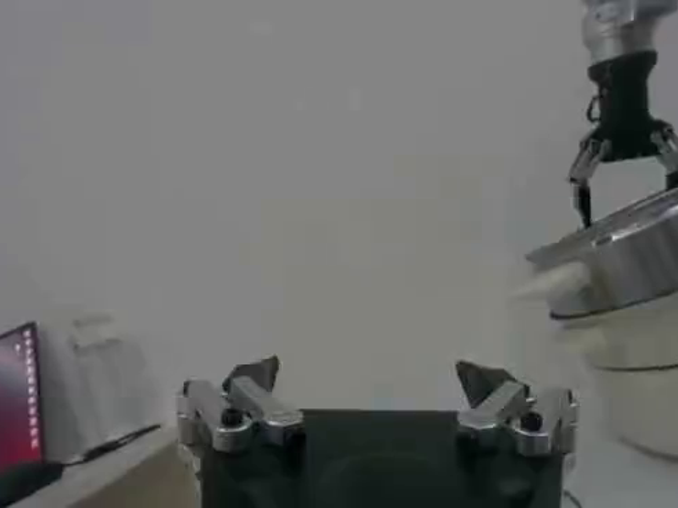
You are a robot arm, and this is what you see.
| true distance the spot at (406, 46) to the spot at (55, 147) (millimetres) | 579 |
| the spot at (544, 188) depth (millimetres) | 704 |
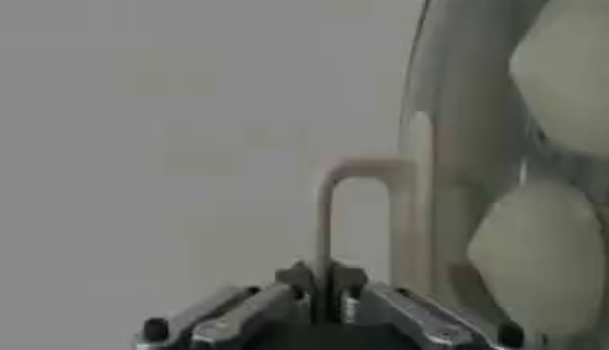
| true distance the spot at (157, 231) to the spot at (500, 337) (millimetres) | 365 |
| the spot at (288, 87) depth (millimetres) | 449 |
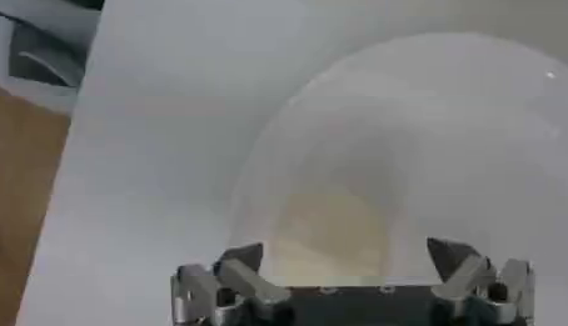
| true distance the spot at (360, 53) to the spot at (322, 76) (millimetres) | 32 |
| the spot at (120, 64) depth (millimetres) | 327 |
